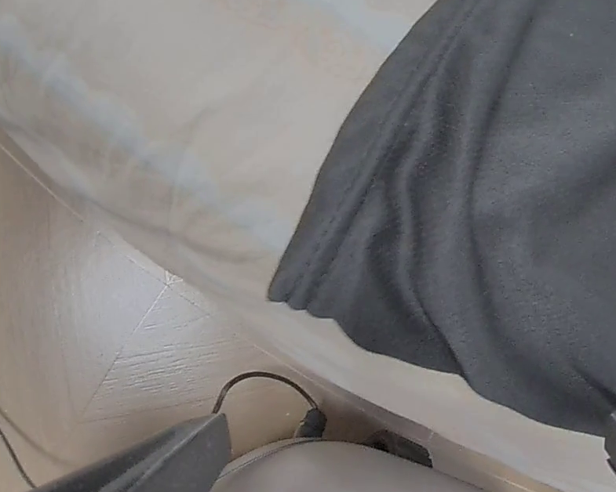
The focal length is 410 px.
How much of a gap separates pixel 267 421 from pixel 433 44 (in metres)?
0.466

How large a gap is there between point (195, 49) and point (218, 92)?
0.050ft

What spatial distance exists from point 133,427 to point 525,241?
0.501 metres

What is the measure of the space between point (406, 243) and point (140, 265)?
0.456m

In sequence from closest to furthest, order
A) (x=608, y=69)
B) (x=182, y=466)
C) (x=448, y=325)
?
(x=182, y=466), (x=448, y=325), (x=608, y=69)

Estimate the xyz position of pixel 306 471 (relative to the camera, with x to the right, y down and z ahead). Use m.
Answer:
(-0.007, 0.162, 0.279)

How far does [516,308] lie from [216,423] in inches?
3.58

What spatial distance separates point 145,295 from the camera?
49.4 centimetres

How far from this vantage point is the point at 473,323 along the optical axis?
0.109 metres

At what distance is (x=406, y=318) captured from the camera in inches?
4.39

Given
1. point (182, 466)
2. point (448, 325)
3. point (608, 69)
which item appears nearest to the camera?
point (182, 466)

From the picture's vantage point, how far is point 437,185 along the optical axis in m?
0.111

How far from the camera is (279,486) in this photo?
268 millimetres

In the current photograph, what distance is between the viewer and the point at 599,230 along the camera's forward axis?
11.7cm

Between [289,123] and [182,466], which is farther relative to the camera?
[289,123]

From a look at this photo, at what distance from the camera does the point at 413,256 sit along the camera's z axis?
110 millimetres

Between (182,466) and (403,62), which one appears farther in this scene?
(403,62)

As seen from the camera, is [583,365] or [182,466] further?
[583,365]

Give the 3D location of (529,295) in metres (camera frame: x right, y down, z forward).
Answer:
(0.067, 0.016, 0.113)

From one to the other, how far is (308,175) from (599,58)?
0.134 meters

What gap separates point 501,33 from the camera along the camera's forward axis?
4.83 inches

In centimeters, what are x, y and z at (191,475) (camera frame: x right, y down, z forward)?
(-3.0, 5.4, 9.2)

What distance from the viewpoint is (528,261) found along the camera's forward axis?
11.3 cm
